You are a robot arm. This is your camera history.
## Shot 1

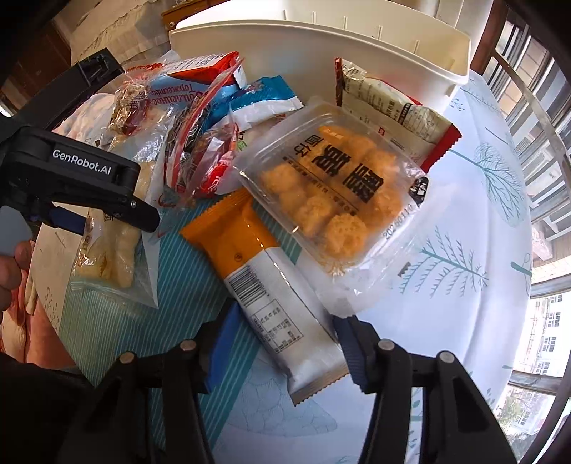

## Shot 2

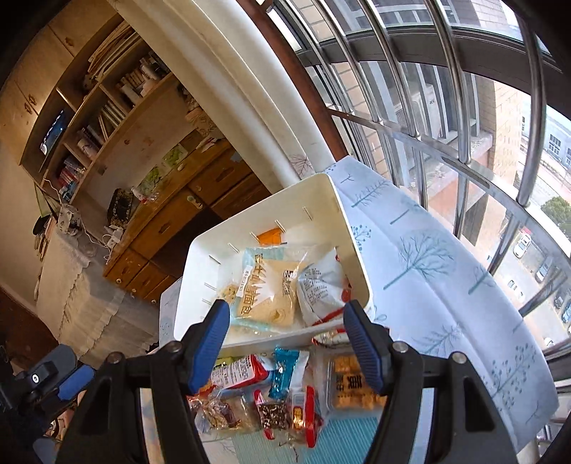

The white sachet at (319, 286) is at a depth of 266 mm.
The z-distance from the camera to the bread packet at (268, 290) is 333 mm.
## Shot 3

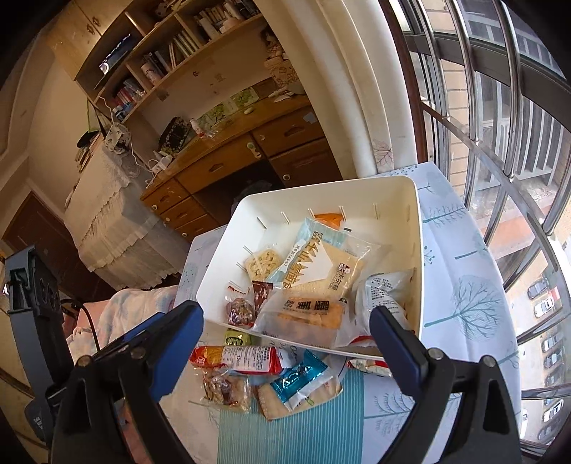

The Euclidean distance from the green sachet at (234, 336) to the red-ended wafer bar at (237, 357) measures 77 mm.
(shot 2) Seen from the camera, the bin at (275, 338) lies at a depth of 231 mm.
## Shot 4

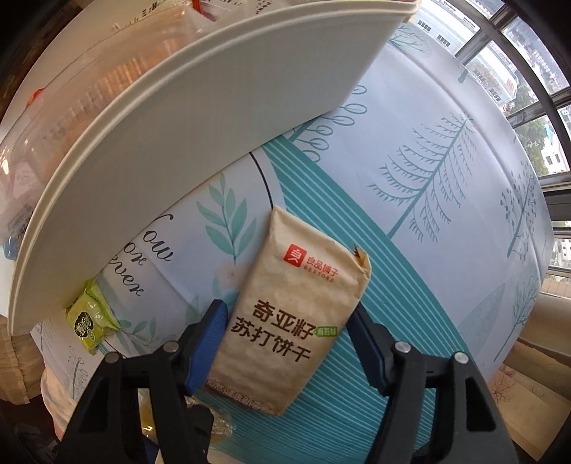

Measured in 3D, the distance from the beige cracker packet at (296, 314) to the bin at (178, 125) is 98 mm.
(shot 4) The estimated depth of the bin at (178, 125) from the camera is 54 mm.
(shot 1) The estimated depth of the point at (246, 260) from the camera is 120 mm.
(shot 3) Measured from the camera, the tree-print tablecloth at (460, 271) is 241 mm away.
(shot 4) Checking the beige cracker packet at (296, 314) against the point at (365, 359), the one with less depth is the point at (365, 359).
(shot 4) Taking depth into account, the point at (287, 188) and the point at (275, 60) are 78 mm apart.
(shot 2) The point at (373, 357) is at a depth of 73 mm.
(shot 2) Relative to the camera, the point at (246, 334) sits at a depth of 331 mm.
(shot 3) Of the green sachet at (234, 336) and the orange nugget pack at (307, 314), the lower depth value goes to the orange nugget pack.
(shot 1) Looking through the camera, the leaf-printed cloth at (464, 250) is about 126 mm away.
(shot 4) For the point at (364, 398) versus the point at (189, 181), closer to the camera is the point at (189, 181).
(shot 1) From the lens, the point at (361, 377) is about 69 mm away.
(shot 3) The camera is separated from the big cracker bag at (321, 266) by 309 mm.
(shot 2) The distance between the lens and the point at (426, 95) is 780 mm.
